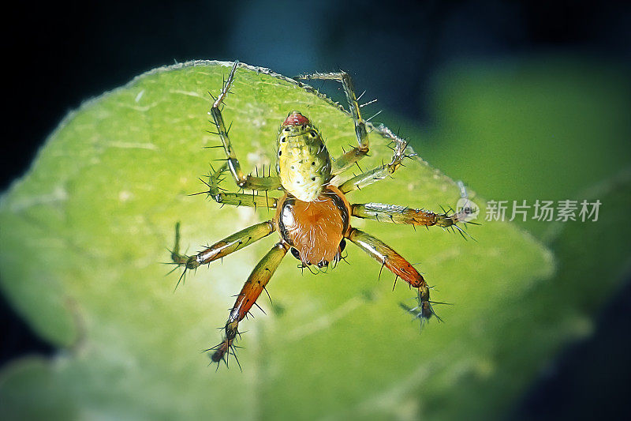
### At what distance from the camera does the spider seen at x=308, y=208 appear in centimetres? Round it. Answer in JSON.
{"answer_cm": 4}

